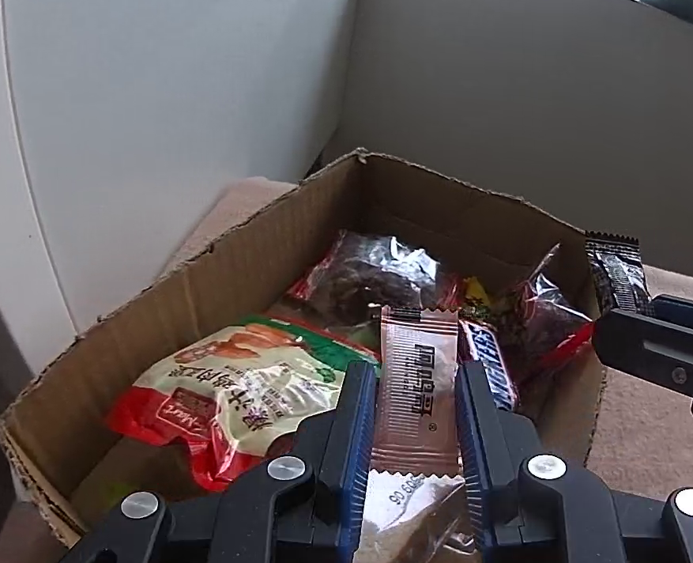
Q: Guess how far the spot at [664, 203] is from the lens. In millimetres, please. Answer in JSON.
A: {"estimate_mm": 707}
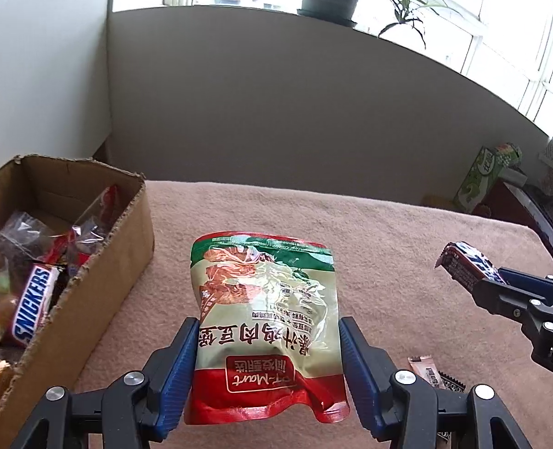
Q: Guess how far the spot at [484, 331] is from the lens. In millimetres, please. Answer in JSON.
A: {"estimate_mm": 196}
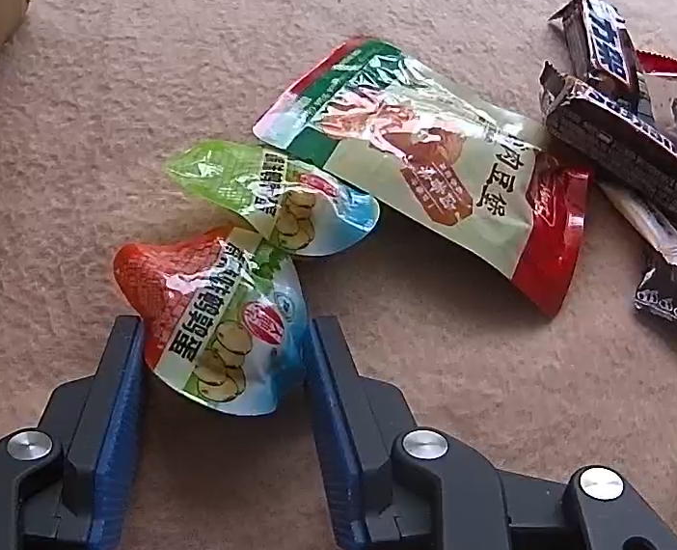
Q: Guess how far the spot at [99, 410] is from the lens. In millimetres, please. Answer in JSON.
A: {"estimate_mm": 87}
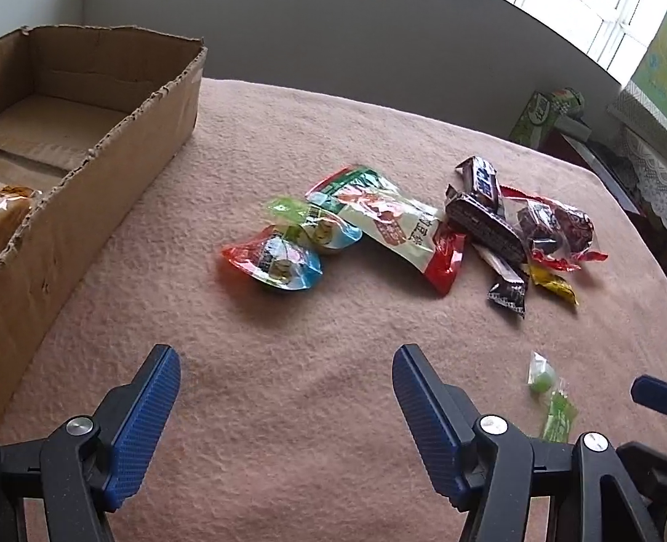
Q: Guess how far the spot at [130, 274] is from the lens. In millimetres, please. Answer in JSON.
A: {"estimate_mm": 151}
